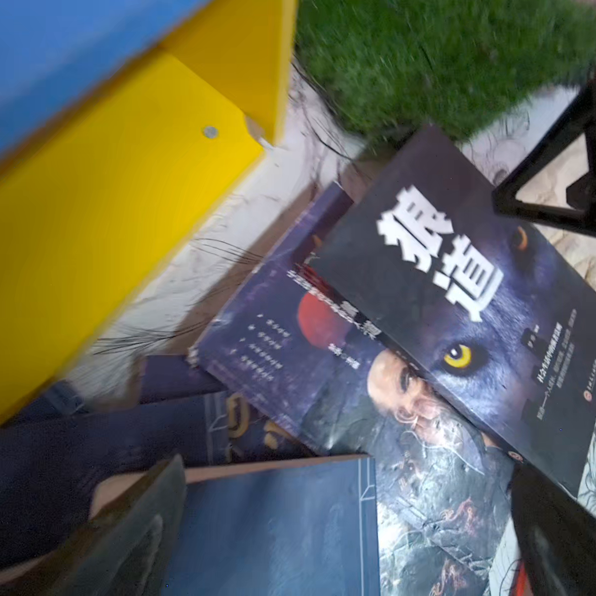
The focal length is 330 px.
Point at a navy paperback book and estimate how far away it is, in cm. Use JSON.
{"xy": [468, 290], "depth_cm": 23.1}
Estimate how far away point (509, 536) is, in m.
0.23
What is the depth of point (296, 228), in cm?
22.4
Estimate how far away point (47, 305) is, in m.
0.20
